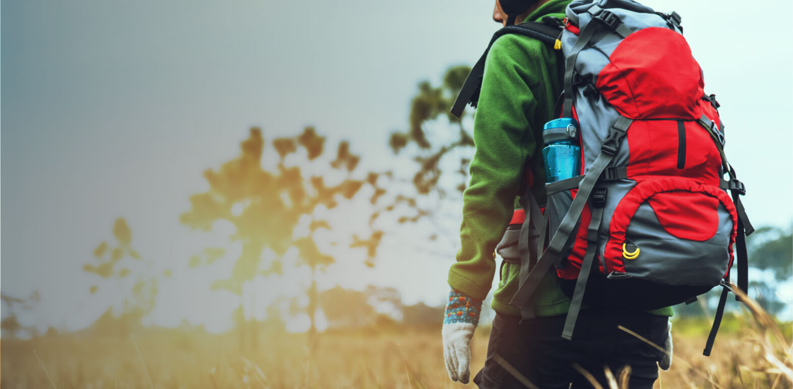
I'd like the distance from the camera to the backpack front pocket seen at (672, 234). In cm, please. ~123.1 cm.
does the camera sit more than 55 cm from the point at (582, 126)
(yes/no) Yes.
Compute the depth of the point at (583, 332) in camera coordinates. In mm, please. ~1318 mm.
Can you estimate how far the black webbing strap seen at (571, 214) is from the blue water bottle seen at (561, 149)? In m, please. ~0.141 m.
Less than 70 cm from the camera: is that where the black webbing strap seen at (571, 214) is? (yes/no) No.
